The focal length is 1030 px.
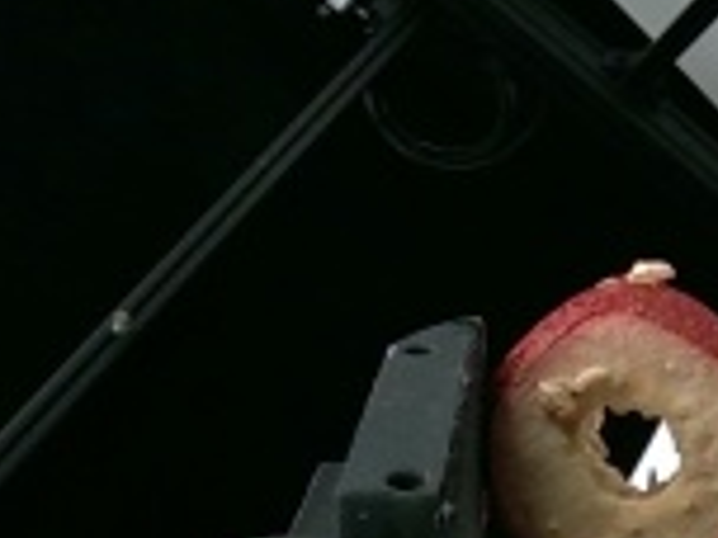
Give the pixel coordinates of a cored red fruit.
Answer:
[635,450]

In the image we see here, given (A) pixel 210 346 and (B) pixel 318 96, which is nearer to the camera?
(A) pixel 210 346

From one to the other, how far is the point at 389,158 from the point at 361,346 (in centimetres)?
30.1

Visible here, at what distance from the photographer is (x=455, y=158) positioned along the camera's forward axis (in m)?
1.60

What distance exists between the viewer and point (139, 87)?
147.7 centimetres

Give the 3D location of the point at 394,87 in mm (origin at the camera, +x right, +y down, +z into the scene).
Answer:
(61, -278, 1615)

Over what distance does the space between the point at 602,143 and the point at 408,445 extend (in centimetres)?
157.5

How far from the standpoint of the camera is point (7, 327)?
1.32 metres

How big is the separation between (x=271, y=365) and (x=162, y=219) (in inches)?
9.36

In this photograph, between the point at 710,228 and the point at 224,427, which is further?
the point at 710,228

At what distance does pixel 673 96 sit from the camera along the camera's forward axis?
5.200 ft

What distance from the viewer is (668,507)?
0.08 m

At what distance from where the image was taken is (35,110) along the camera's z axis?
142.1 cm

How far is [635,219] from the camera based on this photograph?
164.1 centimetres

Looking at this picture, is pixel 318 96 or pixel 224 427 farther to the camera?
pixel 318 96

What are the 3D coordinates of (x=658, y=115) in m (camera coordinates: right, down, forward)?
(0.465, -0.239, 1.553)

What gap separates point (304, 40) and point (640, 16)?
64.1cm

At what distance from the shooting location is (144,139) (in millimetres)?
1452
